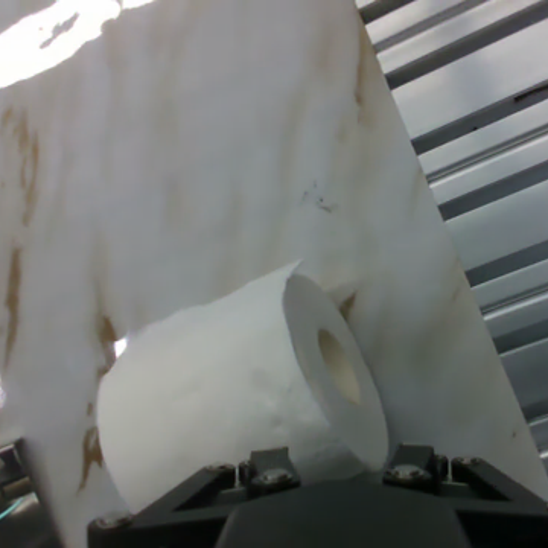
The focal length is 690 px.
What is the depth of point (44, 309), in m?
0.436
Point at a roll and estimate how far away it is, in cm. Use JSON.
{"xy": [238, 379], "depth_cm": 30.4}
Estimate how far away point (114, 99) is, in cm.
42.0
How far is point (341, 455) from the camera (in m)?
0.303
